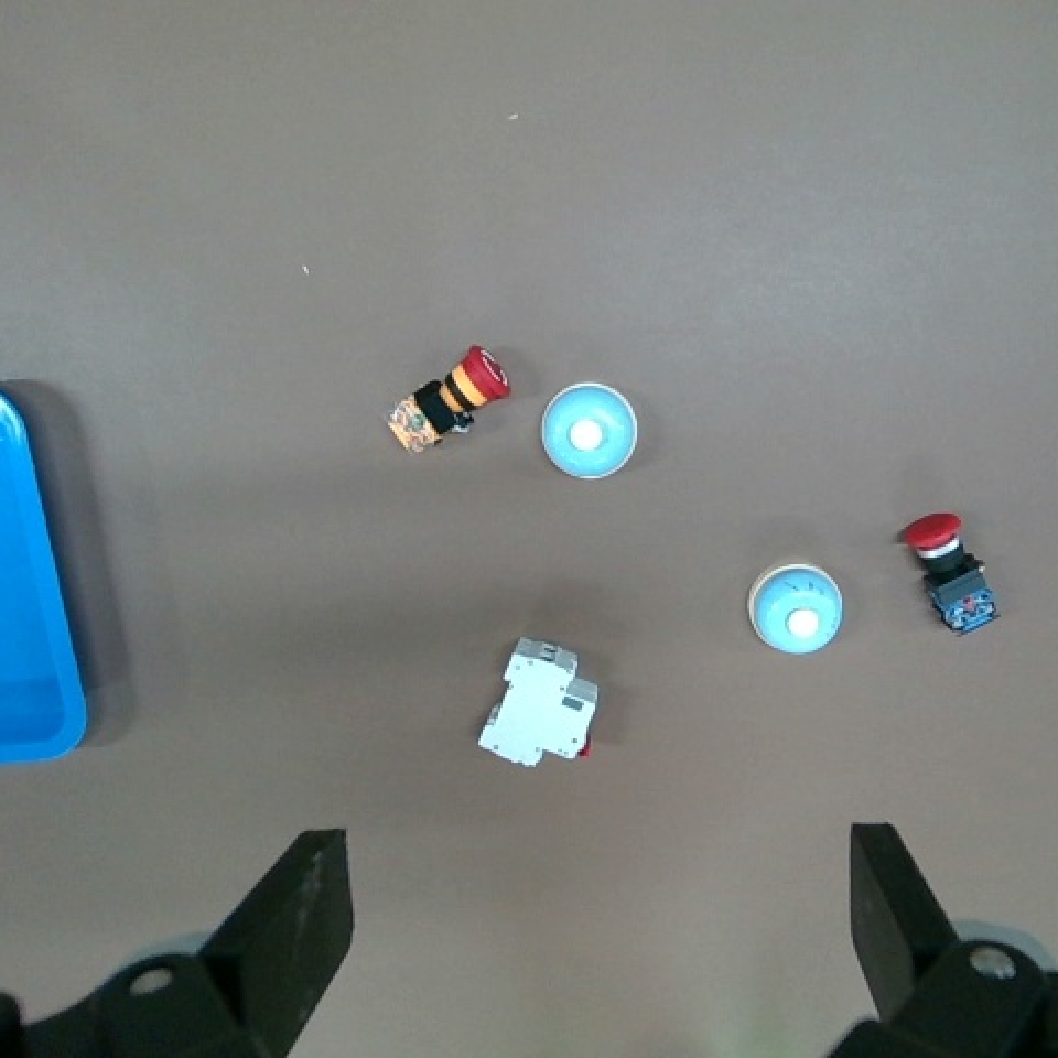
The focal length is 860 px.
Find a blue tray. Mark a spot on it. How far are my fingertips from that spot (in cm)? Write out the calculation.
Where the fingertips would meet: pixel (599, 843), depth ≈ 16.4 cm
Blue tray: pixel (16, 706), depth ≈ 60.9 cm
Ahead = object depth − fingertip depth = 60.9 − 16.4 = 44.5 cm
Right of the fingertips ≈ -45.0 cm
Down from the fingertips ≈ 6.6 cm
Distance = √(ahead² + right² + down²) = √(44.5² + (-45.0)² + 6.6²) = 63.6 cm
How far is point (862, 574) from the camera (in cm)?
60.0
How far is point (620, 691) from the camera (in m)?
0.617
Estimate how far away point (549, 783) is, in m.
0.631
